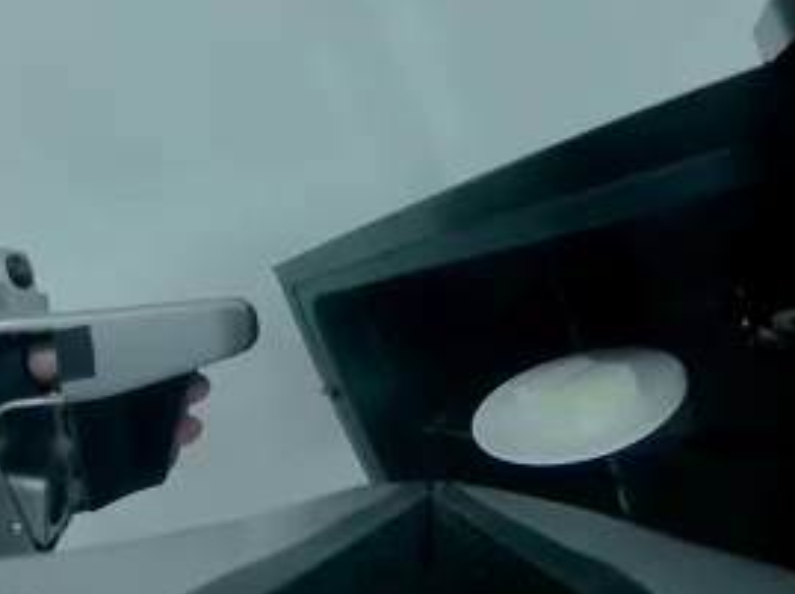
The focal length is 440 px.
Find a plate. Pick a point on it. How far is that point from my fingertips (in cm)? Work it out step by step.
Where the fingertips would meet: pixel (419, 481), depth ≈ 10.7 cm
Plate: pixel (657, 388), depth ≈ 26.9 cm
Ahead = object depth - fingertip depth = 26.9 - 10.7 = 16.2 cm
Right of the fingertips ≈ 14.4 cm
Down from the fingertips ≈ 2.3 cm
Straight-line distance = sqrt(ahead^2 + right^2 + down^2) = sqrt(16.2^2 + 14.4^2 + 2.3^2) = 21.8 cm
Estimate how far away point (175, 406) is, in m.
0.176
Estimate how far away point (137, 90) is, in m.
0.576
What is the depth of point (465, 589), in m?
0.090
